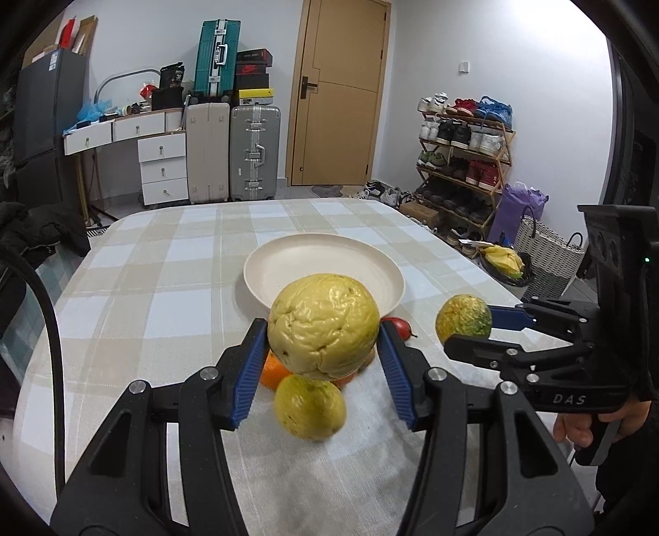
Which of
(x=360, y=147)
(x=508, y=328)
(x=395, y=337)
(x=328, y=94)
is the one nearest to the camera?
(x=395, y=337)

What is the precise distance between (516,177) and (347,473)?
5.719 feet

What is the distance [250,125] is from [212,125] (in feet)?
0.83

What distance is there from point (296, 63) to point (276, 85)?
0.28 m

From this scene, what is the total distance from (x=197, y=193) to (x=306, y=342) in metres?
1.79

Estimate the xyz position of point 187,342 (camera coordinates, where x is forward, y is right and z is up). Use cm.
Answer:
(21.5, -13.3, -8.2)

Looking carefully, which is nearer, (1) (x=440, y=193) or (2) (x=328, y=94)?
(1) (x=440, y=193)

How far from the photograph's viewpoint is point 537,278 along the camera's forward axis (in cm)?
71.9

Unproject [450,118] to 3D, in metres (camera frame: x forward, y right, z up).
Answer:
(1.364, 0.859, 0.944)

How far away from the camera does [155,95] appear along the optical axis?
45.27 inches

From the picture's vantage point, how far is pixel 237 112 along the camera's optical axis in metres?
1.41

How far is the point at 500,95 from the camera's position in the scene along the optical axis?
3.711ft

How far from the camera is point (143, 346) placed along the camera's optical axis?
0.20 metres

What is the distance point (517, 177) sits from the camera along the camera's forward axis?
1188mm

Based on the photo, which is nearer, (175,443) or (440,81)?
(175,443)

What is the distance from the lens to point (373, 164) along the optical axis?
2.61 metres

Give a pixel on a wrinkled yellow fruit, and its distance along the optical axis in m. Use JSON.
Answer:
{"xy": [323, 326], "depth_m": 0.096}

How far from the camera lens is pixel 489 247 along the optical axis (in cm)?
79.5
